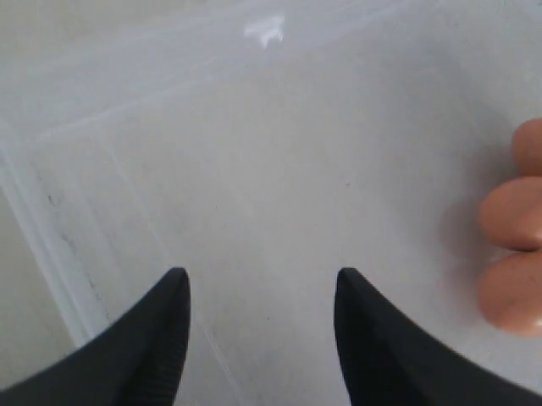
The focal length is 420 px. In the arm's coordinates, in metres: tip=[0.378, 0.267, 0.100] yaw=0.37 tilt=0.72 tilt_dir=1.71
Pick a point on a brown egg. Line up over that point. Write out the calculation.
Brown egg: pixel (511, 283)
Spot straight below the gripper: (223, 312)
Gap right in the image ≈ 0.143 m
Gap up in the image ≈ 0.017 m
Image right, in the arm's axes = (cos(yaw), sin(yaw)) = (cos(0.37), sin(0.37)) = (0.932, 0.362)
Image up, in the arm's axes = (-sin(yaw), cos(yaw)) = (-0.362, 0.932)
Move = gap right × image right + gap up × image up = 0.143 × (0.932, 0.362) + 0.017 × (-0.362, 0.932) = (0.127, 0.068) m
New position = tip + move = (0.378, 0.267) + (0.127, 0.068) = (0.505, 0.335) m
Length of the move = √(0.127² + 0.068²) = 0.144 m
Lined up to begin with (within 0.02 m)? 0.144 ≥ 0.02, so no
